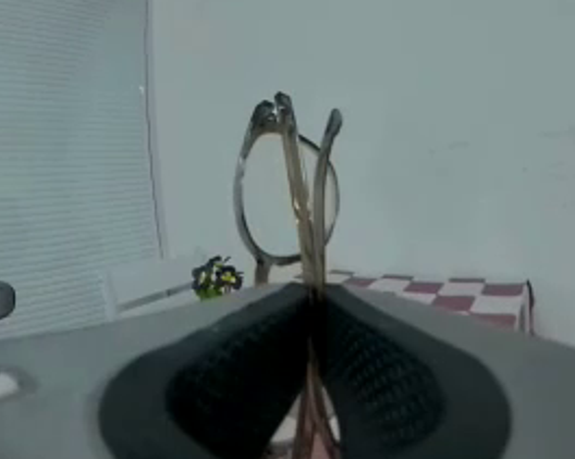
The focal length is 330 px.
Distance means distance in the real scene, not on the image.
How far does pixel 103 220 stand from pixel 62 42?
0.588 m

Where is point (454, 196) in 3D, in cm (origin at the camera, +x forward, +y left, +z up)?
(70.2, -38.0, 6.0)

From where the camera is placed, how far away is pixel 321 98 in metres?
0.887

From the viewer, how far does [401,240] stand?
81.9cm

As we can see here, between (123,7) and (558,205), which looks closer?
(558,205)

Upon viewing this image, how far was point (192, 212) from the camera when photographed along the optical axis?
47.20 inches

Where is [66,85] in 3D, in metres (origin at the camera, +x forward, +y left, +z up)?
(0.867, 0.709, 0.402)

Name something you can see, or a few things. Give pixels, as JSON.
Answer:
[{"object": "glasses", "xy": [292, 168]}]

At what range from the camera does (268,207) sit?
3.653ft

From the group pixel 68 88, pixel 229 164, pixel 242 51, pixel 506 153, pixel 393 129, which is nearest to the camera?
pixel 506 153

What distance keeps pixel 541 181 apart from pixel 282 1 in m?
0.933

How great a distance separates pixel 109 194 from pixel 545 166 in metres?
1.183

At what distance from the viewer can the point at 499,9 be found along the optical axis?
50.9cm

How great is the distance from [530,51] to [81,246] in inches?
50.60

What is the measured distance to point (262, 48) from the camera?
1.005 m

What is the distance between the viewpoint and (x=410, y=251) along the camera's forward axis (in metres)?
0.808

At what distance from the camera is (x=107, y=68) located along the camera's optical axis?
0.948 meters

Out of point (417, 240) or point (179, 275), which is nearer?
point (417, 240)
